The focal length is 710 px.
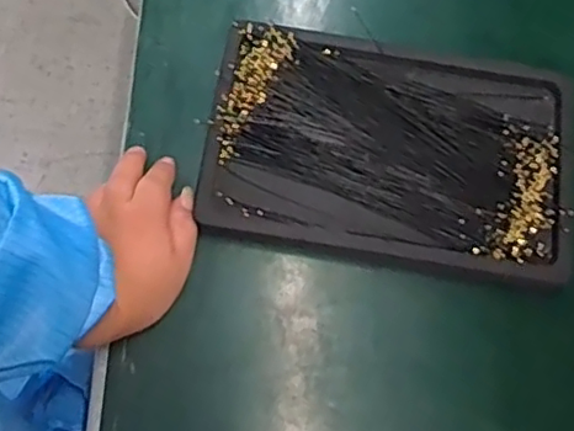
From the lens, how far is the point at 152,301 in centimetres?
43.2

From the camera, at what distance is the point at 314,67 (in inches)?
19.40

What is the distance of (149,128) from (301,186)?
11.5cm

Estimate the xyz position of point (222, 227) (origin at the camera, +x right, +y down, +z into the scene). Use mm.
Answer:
(-42, 8, 463)

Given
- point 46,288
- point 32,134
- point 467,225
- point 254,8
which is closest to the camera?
point 46,288

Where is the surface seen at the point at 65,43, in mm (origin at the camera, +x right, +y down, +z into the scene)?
(-430, -334, 1347)

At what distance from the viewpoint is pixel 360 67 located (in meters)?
0.500

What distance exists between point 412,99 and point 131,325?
24.4cm

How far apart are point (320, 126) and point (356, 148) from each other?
1.13 inches

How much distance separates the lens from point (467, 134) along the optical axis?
0.491 m

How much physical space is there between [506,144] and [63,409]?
0.380 metres

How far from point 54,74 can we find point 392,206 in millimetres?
1032

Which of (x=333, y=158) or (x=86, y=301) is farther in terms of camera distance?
(x=333, y=158)

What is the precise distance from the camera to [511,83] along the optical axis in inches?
20.36

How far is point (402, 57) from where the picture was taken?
0.508m

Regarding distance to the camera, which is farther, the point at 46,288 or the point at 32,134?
the point at 32,134

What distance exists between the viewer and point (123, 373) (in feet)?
1.457

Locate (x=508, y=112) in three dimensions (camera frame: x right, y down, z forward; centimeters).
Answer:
(15.5, -7.3, 50.9)

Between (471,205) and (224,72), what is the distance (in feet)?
0.622

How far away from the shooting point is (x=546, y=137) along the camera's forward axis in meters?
0.503

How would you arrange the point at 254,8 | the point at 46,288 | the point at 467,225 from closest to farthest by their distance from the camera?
1. the point at 46,288
2. the point at 467,225
3. the point at 254,8

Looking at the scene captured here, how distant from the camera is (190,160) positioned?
18.90 inches

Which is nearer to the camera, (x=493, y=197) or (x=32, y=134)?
(x=493, y=197)
